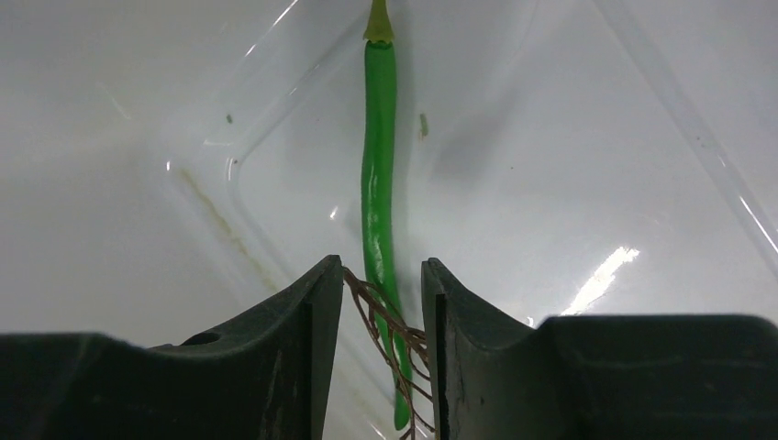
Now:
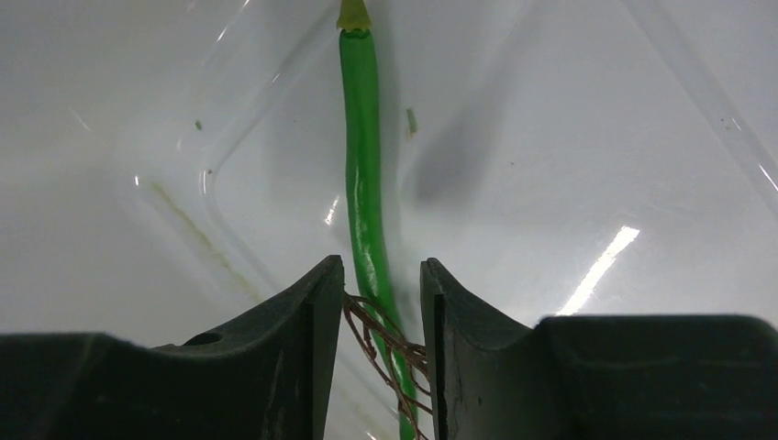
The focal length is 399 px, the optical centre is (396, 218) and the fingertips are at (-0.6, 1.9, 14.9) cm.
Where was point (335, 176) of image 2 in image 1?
[351, 170]
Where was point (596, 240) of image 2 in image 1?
[585, 242]
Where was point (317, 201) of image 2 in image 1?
[333, 192]
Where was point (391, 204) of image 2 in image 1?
[401, 197]
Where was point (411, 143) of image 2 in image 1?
[422, 143]
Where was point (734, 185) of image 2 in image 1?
[708, 197]
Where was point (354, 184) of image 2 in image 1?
[369, 179]
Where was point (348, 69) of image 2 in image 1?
[370, 75]
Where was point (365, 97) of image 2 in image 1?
[384, 101]
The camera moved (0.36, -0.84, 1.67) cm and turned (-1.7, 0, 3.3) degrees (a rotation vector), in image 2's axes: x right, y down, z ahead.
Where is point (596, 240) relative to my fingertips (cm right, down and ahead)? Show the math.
Same point in image 1: (585, 242)
Lens distortion: small
Without the rotation = (585, 242) rotated by (1.7, 0, -3.3) degrees = (586, 219)
Parallax in y = 219 − 240 = -21 px
Pixels from centre = 219 − 218 = 1 px
Depth = (focal length × move down − pixels from centre × move ahead) / parallax = (399 × (-0.84) − 1 × 1.67) / (-21) = (-335.16 − 1.67) / (-21) = -336.83 / (-21) = 16.0 cm
Right of the camera = (x − centre x) × depth / focal length = (596 − 396) × 16.0 / 399 = 8.0 cm
Down from the camera = (y − centre y) × depth / focal length = (240 − 218) × 16.0 / 399 = 0.9 cm
Offset = (right, down, depth) − fingertips = (8.0, 0.9, 16.0) − (-0.6, 1.9, 14.9) = (8.6, -1.0, 1.1) cm
Is that point where the fingertips would close? no
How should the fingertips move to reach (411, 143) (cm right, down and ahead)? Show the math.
Same point in image 1: (422, 143)
Lens distortion: small, but the parallax is too slight for a reliable depth
Depth by eye ≈ 16.0 cm
Right of the camera = (x − centre x) × depth / focal length = (411 − 396) × 16.0 / 399 = 0.6 cm
Down from the camera = (y − centre y) × depth / focal length = (143 − 218) × 16.0 / 399 = -3.0 cm
Offset = (right, down, depth) − fingertips = (0.6, -3.0, 16.0) − (-0.6, 1.9, 14.9) = (1.2, -4.9, 1.1) cm
Is that point where the fingertips would close? no
